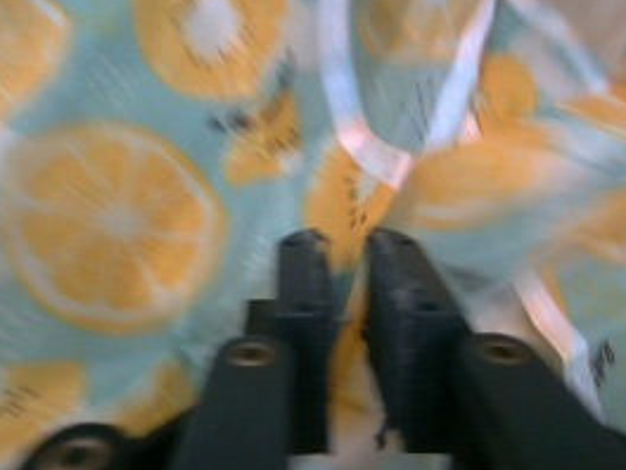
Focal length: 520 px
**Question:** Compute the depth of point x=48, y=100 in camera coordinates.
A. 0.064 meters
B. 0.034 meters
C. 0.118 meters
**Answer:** C

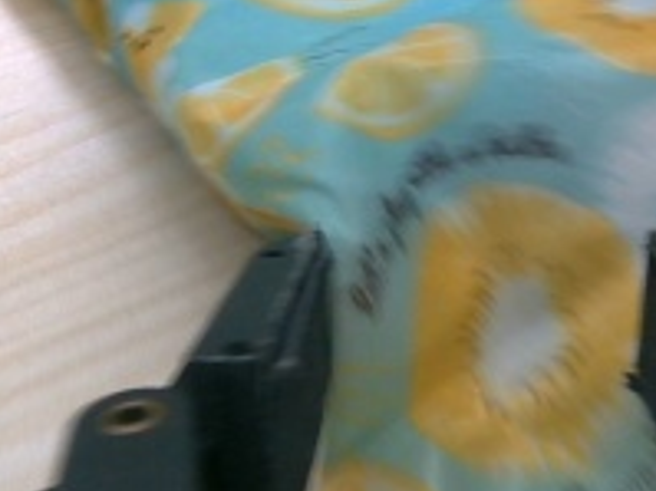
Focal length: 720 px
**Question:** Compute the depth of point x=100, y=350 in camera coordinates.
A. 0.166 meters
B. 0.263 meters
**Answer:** A

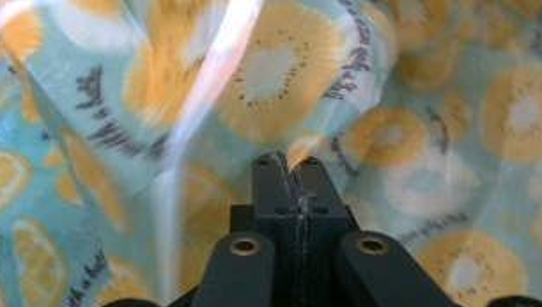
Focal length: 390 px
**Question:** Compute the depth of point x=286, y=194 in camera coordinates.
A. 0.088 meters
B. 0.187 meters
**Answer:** A

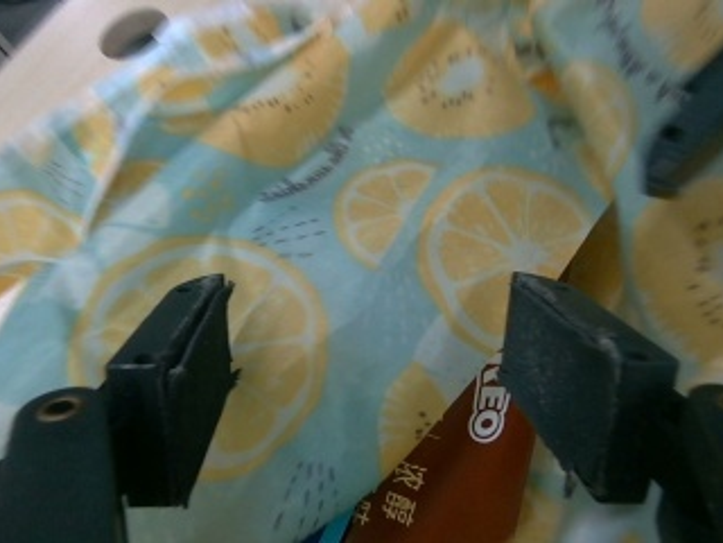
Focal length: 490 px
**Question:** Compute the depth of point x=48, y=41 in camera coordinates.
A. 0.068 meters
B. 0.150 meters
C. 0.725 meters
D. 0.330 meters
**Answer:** D

